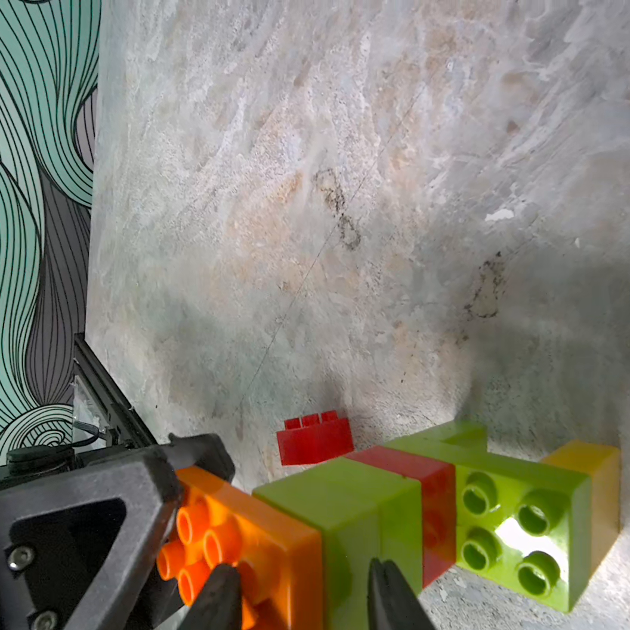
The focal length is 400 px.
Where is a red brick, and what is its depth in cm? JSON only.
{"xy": [314, 441], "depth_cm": 22.4}
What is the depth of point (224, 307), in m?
0.319
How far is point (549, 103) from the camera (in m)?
0.151
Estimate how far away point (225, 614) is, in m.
0.079
